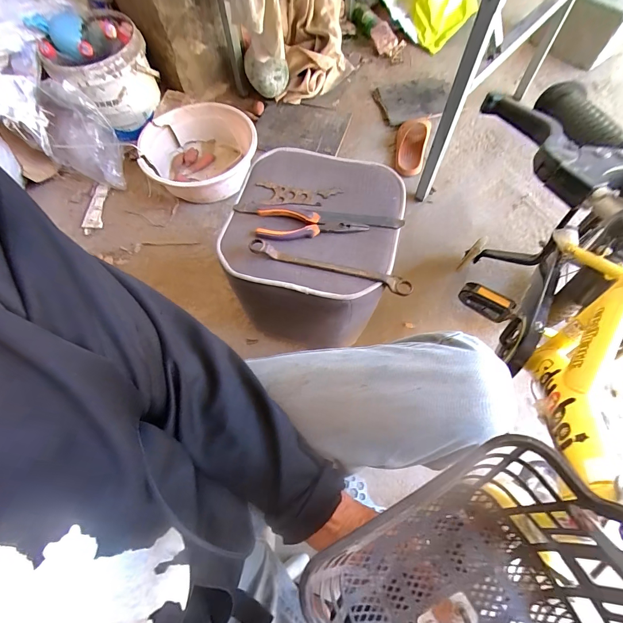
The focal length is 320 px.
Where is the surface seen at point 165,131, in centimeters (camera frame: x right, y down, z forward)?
(-42.1, -51.9, 93.0)

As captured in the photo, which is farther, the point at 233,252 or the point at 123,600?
the point at 233,252

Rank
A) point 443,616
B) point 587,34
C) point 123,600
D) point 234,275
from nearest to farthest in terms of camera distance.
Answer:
1. point 123,600
2. point 443,616
3. point 234,275
4. point 587,34

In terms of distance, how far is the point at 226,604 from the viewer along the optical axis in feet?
0.848

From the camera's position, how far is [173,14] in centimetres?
81.7

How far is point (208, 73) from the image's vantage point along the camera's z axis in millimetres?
975

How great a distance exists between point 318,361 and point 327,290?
6.48 inches

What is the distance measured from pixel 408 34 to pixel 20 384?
1287 millimetres

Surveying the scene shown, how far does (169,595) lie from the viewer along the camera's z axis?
0.655 ft

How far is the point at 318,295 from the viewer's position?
51.0 centimetres

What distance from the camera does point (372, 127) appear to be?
1036 mm

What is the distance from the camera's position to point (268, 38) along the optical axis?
2.288ft

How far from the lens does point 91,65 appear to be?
0.750 metres

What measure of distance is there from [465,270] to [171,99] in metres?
0.979

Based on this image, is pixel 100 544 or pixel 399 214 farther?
pixel 399 214

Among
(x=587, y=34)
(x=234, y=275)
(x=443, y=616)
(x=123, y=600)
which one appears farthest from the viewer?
(x=587, y=34)

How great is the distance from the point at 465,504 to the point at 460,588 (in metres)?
0.066

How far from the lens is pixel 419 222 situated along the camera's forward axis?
0.963 m

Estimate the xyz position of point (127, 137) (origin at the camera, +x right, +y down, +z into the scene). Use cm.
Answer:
(-51.8, -48.9, 91.0)

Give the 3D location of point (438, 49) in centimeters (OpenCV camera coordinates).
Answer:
(43.3, -89.0, 109.8)

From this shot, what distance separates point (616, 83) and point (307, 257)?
131.6 cm

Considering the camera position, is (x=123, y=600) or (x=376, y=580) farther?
(x=376, y=580)

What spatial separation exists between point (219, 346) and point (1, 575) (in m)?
0.204
